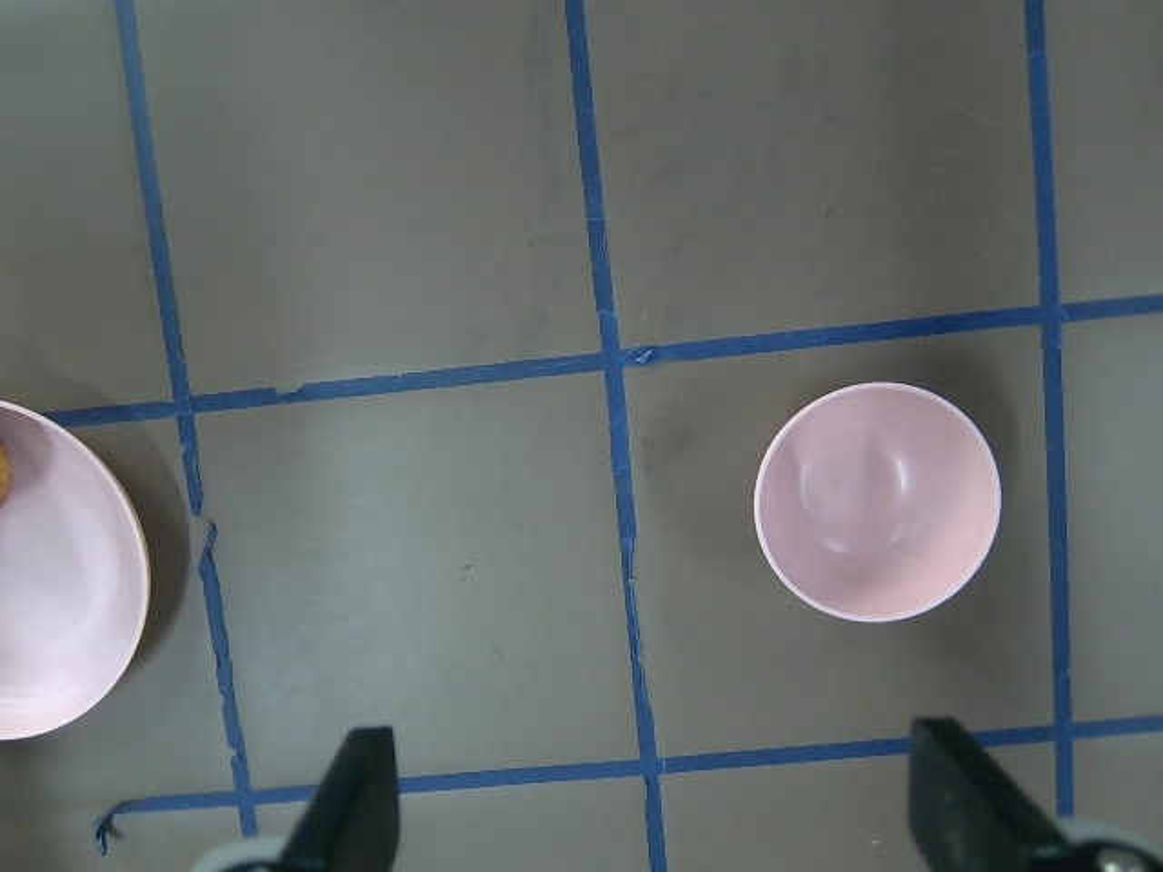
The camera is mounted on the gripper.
* **camera-to-bowl at 878,489 distance:** 46.2cm.
* **the bowl at 878,489 - width:** 11.9cm.
